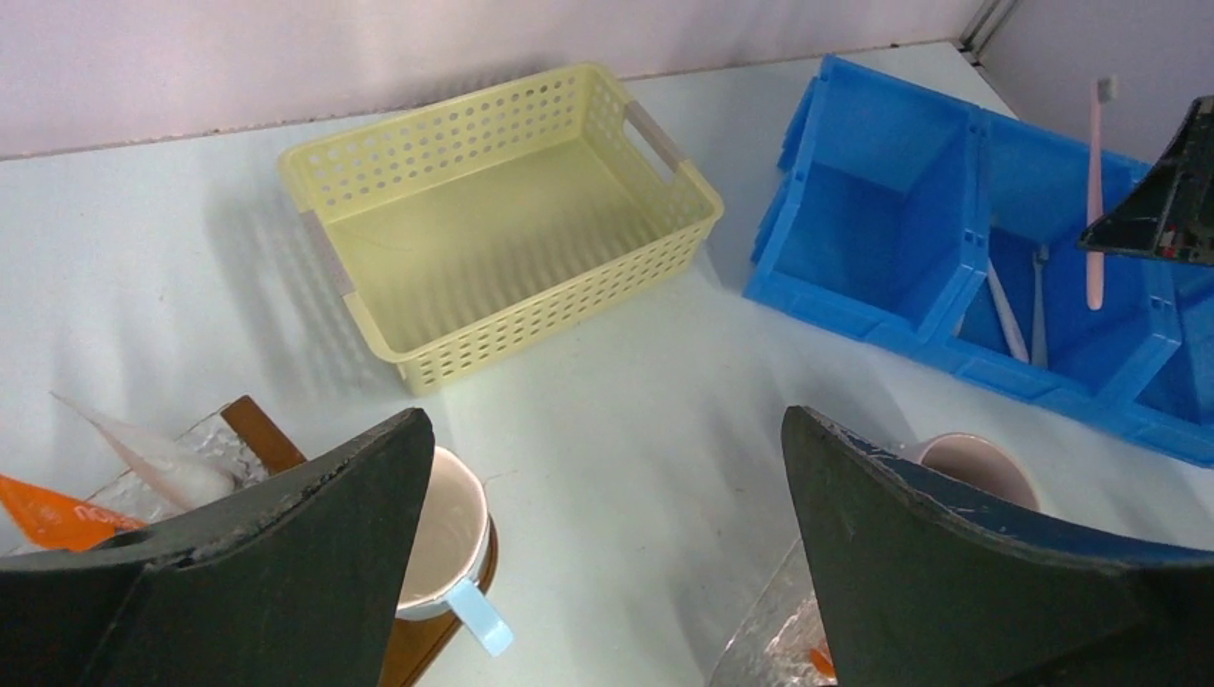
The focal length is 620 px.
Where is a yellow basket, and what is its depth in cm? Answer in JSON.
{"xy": [494, 213], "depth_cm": 57.0}
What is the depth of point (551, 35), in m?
0.627
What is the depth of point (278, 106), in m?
0.589
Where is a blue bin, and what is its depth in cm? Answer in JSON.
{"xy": [866, 256], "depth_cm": 60.6}
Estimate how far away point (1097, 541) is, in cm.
6.8
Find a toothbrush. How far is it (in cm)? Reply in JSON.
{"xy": [1098, 272], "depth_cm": 47.5}
